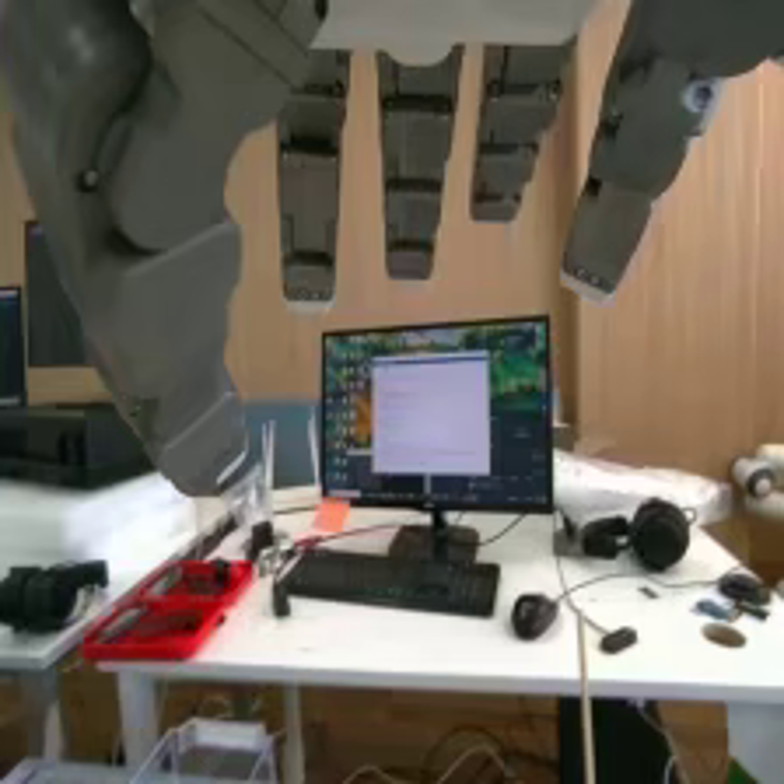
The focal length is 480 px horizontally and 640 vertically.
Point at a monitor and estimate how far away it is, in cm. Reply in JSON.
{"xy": [446, 418], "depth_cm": 106.9}
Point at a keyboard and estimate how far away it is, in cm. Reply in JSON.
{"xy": [383, 582], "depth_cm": 94.5}
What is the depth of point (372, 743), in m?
1.701
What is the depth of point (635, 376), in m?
2.409
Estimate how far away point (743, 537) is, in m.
2.422
